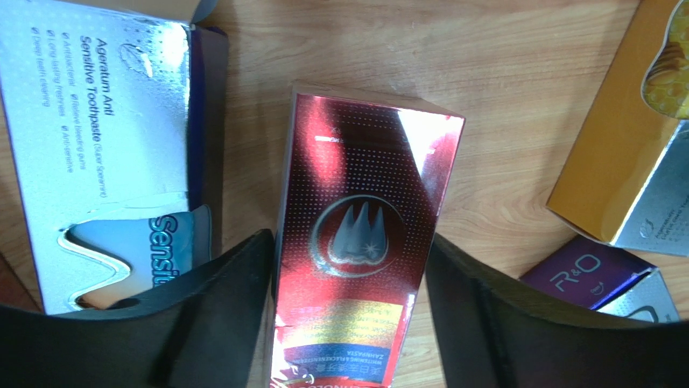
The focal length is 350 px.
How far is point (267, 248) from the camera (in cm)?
13.5
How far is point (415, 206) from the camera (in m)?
0.114
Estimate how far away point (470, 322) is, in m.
0.094
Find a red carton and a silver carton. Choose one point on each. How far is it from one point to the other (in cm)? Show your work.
Red carton: at (364, 161), depth ≈ 10.6 cm
Silver carton: at (97, 145), depth ≈ 10.0 cm
Difference in the image plane ≈ 7.7 cm
Depth difference = 10.6 - 10.0 = 0.6 cm
Distance = sqrt(difference in the image plane^2 + depth difference^2) = sqrt(7.7^2 + 0.6^2) = 7.7 cm
